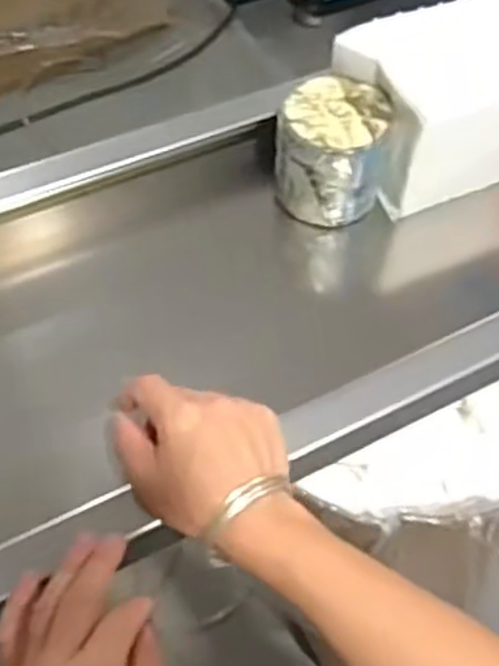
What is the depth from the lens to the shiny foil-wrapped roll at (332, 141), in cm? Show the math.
Edge pixels: (332, 73), (332, 229)
Actual size parallel to the image plane ≈ 12.7 cm
Size in pixels = 229 − 73 = 156 px
Focal length ≈ 830 px
Depth = focal length × actual size / size in pixels = 830 × 12.7 / 156 = 67.6 cm
